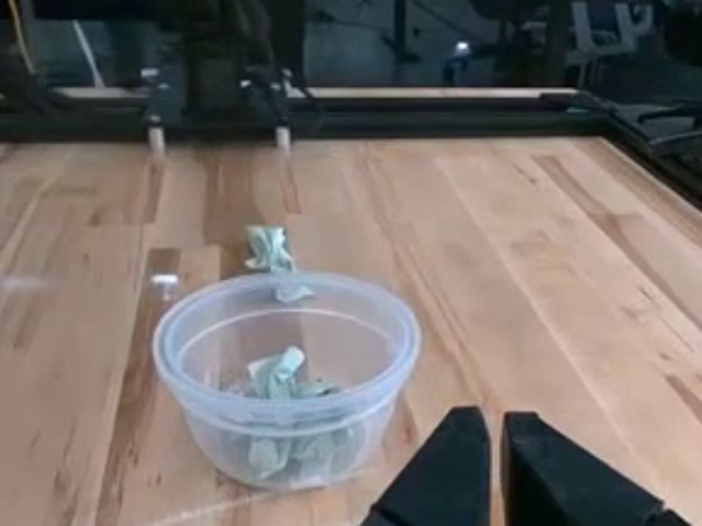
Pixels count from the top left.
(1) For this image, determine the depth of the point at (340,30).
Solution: roughly 331.7 centimeters
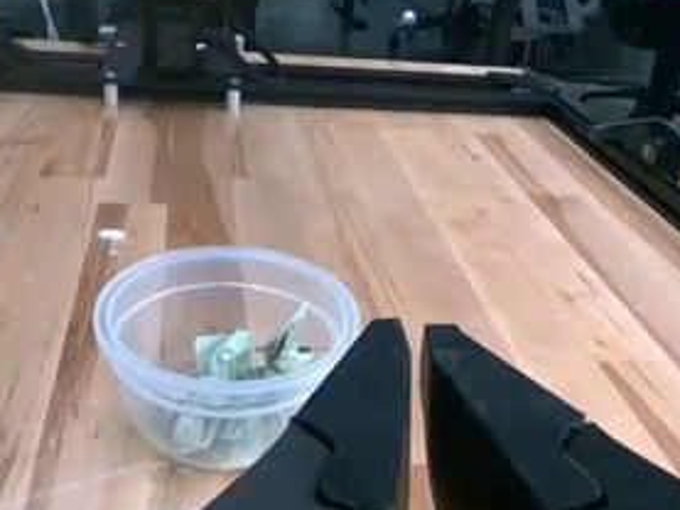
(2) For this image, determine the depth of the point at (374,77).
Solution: roughly 80.1 centimeters
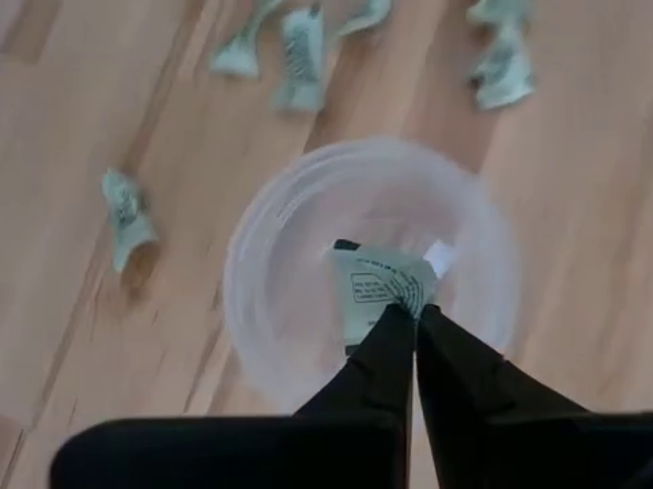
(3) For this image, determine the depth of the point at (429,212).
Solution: roughly 20.4 centimeters
